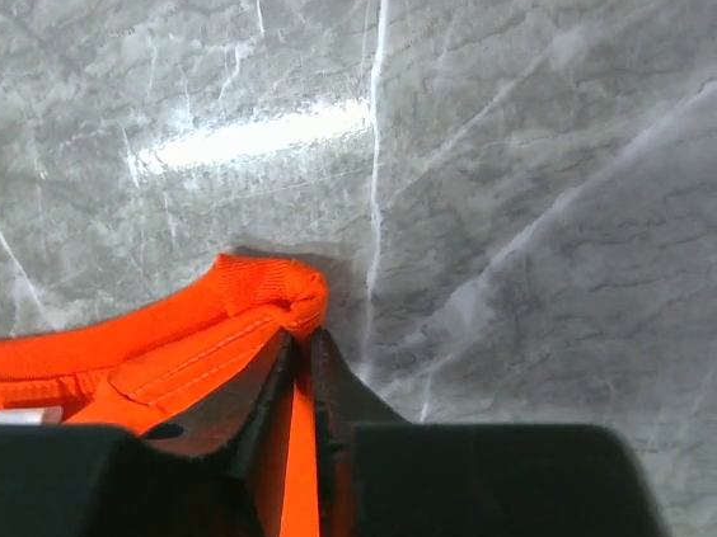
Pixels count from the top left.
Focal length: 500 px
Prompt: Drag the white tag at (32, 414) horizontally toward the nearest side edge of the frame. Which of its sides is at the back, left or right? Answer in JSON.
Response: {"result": "right"}

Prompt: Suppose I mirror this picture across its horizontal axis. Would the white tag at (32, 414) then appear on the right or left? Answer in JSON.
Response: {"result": "left"}

